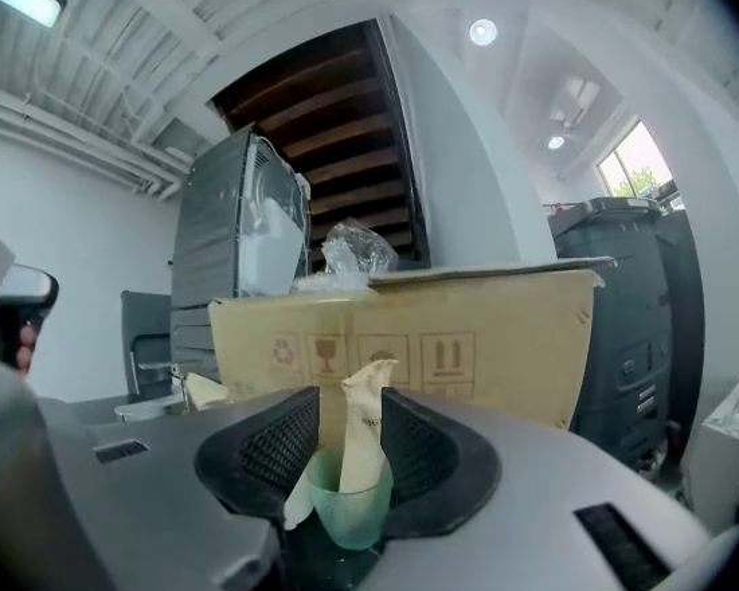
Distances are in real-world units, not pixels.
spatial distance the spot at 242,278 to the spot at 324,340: 58.9 cm.
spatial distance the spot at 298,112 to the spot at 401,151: 82.1 cm.
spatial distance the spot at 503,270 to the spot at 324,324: 17.6 cm.
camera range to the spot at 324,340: 20.9 cm.
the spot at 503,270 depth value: 15.8 cm.
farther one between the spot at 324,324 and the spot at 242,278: The spot at 242,278.
